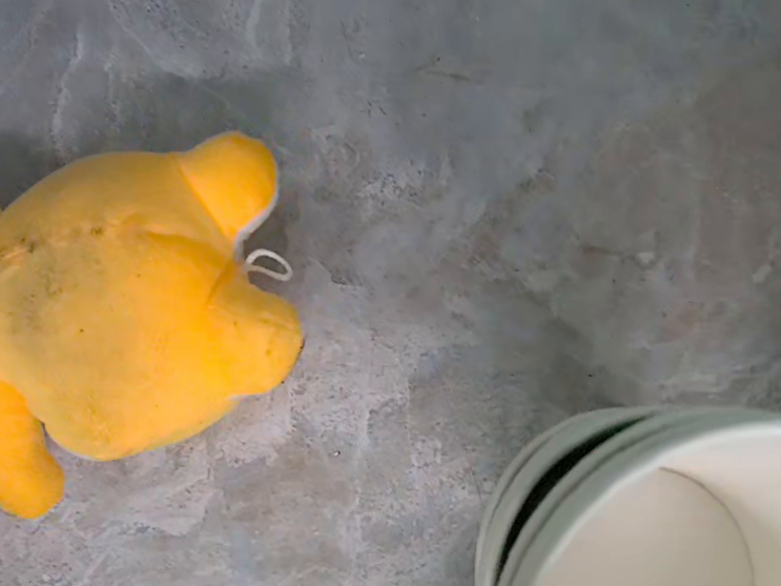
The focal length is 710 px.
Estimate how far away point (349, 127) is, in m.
0.329
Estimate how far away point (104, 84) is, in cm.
32.8
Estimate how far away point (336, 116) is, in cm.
33.0
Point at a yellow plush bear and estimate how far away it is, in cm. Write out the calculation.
Position in the image: (97, 327)
Opposite edges: (2, 209), (48, 508)
Size in the image = sqrt((48 - 2)**2 + (508 - 209)**2) = 303 px
Actual size ~ 10.8 cm
Depth = focal length * actual size / size in the image = 710 * 10.8 / 303 = 25.3 cm
